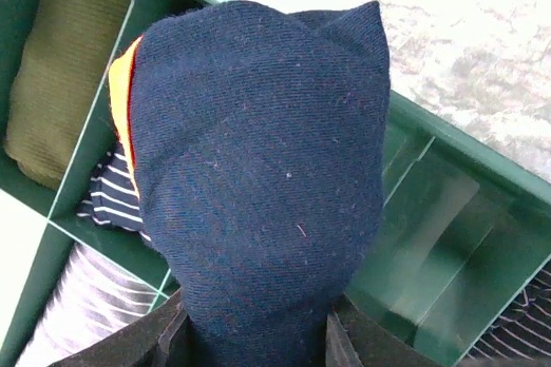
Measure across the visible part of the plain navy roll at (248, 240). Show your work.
True span ≈ 4.9 cm
Endpoints: (152, 240), (371, 242)
Span in the image = sqrt((371 - 152)^2 + (242 - 240)^2) = 219 px
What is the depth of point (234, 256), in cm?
9.5
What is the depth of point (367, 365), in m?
0.075
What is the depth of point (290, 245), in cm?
9.5
